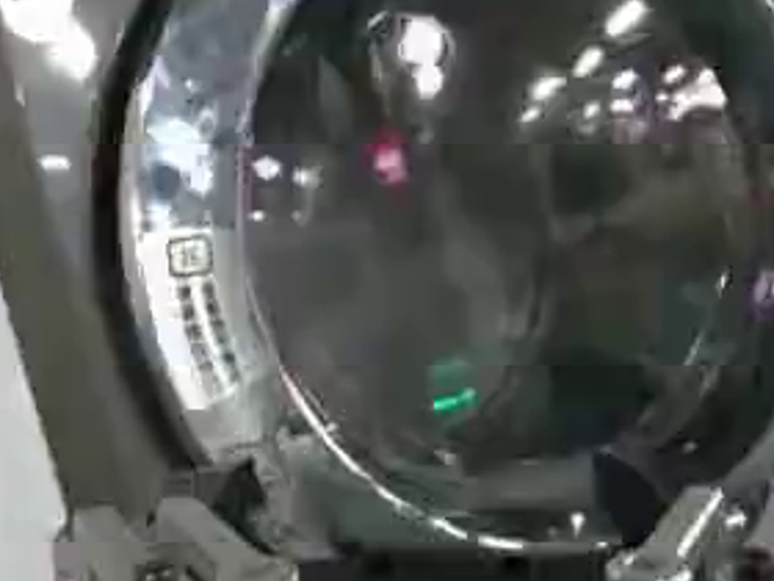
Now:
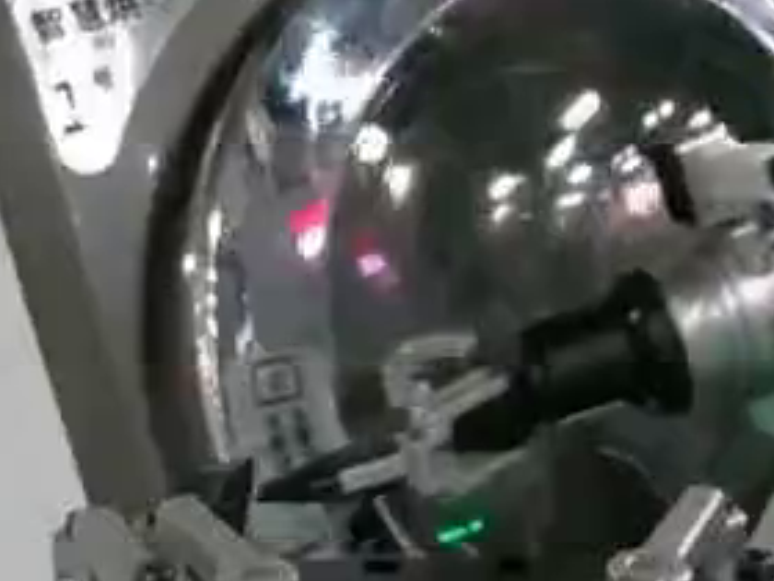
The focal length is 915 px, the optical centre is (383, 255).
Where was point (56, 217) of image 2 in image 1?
[1, 84]
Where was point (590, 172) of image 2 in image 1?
[556, 75]
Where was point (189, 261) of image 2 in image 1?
[137, 138]
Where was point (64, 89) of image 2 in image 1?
out of view
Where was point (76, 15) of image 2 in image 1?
out of view
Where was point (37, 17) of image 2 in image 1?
out of view
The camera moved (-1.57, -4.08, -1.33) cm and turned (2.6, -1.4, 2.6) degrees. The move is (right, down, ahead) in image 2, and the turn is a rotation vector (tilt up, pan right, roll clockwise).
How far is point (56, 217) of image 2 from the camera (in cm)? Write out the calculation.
Match in image 1: (1, 84)
Lens distortion: small
Corrected for the turn = (1, 84) rotated by (-2.6, 1.4, -2.6) degrees = (23, 145)
Parallax in y = 145 - 217 = -72 px
Pixels from centre = 145 - 255 = -110 px
Depth = (focal length * move down - pixels from centre * move ahead) / parallax = (915 * (-4.08) - (-110) * (-1.33)) / (-72) = (-3733.2 - 146.3) / (-72) = -3879.5 / (-72) = 53.9 cm
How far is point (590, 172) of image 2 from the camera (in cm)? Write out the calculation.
Match in image 1: (556, 75)
Lens distortion: small
Corrected for the turn = (556, 75) rotated by (-2.6, 1.4, -2.6) degrees = (570, 109)
Parallax in y = 109 - 172 = -63 px
Pixels from centre = 109 - 255 = -146 px
Depth = (focal length * move down - pixels from centre * move ahead) / parallax = (915 * (-4.08) - (-146) * (-1.33)) / (-63) = (-3733.2 - 194.18) / (-63) = -3927.38 / (-63) = 62.3 cm
